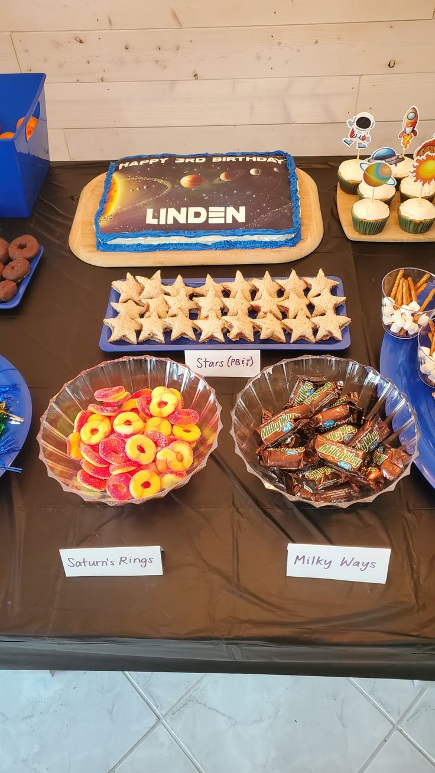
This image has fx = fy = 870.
- From where this photo was taken, how far away is the clear glass bowl at pixel (327, 369), in m? Just the number.
= 1.2
- Range to the blue rectangular plate at pixel (227, 341), in m? Just the number.
= 1.3
- What's the z-distance of the rectangular sheet cake from the camera, in m? Just the number.
= 1.5
